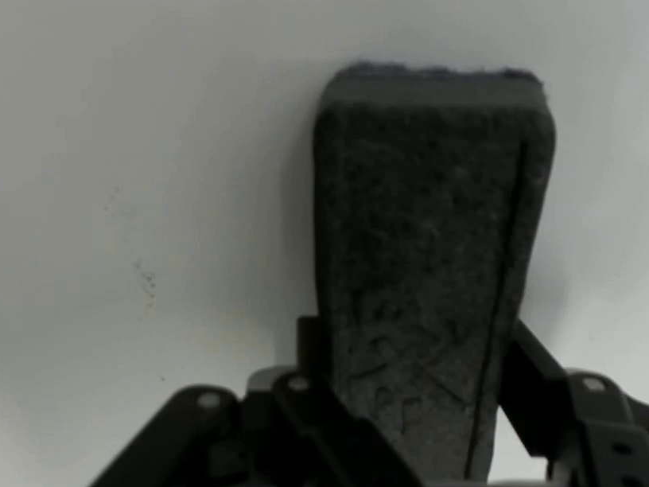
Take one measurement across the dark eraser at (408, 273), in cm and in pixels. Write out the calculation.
Physical size ≈ 4.8 cm
Endpoints: (315, 269), (525, 280)
Size in the image = √((525 - 315)² + (280 - 269)²) = 210 px
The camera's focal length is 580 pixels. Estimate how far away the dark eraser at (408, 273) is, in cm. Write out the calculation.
Distance = focal length × physical size / size in the image = 580 × 4.8 / 210 = 13.3 cm
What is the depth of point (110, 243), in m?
0.186
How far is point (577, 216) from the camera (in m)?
0.160
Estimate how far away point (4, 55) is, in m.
0.156
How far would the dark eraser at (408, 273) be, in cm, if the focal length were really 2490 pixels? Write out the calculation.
Distance = focal length × physical size / size in the image = 2490 × 4.8 / 210 = 56.9 cm
